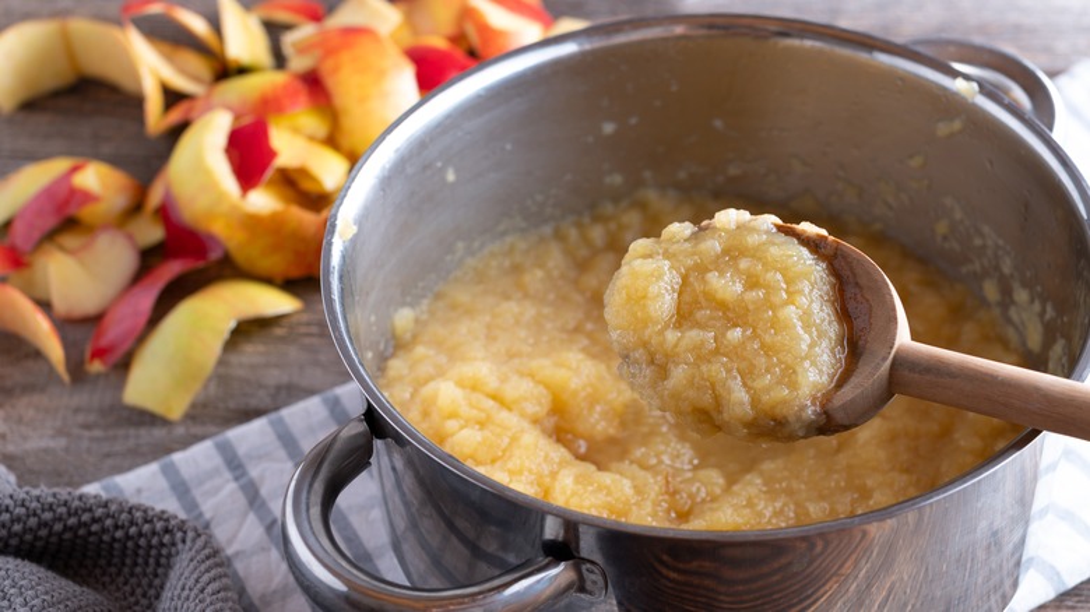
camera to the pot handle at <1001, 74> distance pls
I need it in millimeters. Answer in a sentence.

The estimated depth of the pot handle at <1001, 74> from the camera is 580 mm.

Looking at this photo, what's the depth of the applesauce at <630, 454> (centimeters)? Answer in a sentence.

The camera sees the applesauce at <630, 454> at a depth of 54.1 cm.

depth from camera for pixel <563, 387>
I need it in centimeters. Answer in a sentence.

Pixel <563, 387> appears at a camera distance of 55.1 cm.

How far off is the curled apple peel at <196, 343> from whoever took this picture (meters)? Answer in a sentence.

Looking through the camera, the curled apple peel at <196, 343> is about 0.608 m away.

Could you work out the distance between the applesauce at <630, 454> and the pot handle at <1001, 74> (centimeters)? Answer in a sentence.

Measured point to point, the applesauce at <630, 454> and the pot handle at <1001, 74> are 16.5 cm apart.

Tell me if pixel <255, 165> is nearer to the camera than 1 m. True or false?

True.

